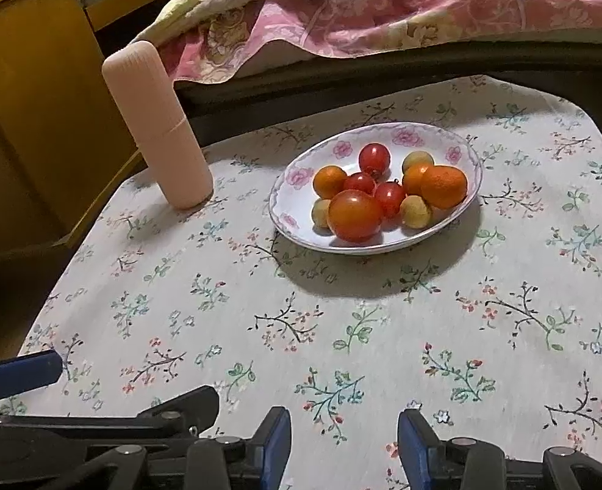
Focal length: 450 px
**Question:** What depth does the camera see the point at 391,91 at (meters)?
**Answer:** About 0.496 m.

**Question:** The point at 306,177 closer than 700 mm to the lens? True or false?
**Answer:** True.

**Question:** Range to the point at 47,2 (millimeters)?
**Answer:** About 764 mm.

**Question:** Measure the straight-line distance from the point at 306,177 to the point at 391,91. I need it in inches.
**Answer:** About 6.1 in.

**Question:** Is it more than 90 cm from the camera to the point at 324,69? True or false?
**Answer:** False.

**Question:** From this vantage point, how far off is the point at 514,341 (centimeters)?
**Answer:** About 26.8 cm.

